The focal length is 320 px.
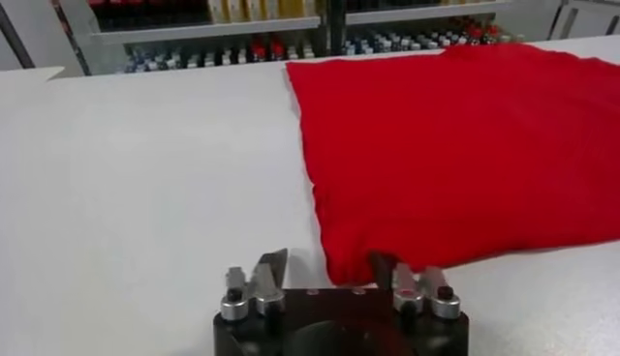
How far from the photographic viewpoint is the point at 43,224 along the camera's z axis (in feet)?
0.977

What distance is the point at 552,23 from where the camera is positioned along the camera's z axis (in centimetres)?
134.0

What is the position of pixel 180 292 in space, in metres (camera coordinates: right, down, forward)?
(-0.096, 0.081, 0.236)

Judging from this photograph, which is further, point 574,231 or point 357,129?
point 357,129

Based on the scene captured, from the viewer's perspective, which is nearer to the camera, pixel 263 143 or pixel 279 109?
pixel 263 143

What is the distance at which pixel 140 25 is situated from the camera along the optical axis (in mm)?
1236

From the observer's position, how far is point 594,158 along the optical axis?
0.337m

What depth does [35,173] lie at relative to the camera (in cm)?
36.3

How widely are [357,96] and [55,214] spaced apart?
0.391 m

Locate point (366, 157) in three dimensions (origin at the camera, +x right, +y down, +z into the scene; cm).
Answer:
(6.2, -2.8, 35.0)

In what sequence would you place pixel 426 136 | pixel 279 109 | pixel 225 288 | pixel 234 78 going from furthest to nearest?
pixel 234 78 > pixel 279 109 > pixel 426 136 > pixel 225 288

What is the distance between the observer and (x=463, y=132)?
38.4 centimetres

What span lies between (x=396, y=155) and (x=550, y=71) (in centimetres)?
37.9

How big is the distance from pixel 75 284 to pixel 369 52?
4.626ft

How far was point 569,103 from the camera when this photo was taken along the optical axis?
1.425ft

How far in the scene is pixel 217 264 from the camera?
0.834 feet

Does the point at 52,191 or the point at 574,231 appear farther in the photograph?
the point at 52,191

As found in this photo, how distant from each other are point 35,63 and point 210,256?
2297 millimetres

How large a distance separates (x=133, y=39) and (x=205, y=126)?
1.083 m

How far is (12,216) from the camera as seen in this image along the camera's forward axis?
308mm

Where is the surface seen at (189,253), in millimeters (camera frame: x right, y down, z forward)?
(-100, 59, 264)

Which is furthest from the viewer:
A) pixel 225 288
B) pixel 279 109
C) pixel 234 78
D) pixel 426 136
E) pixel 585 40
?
pixel 585 40

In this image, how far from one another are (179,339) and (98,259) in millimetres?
112
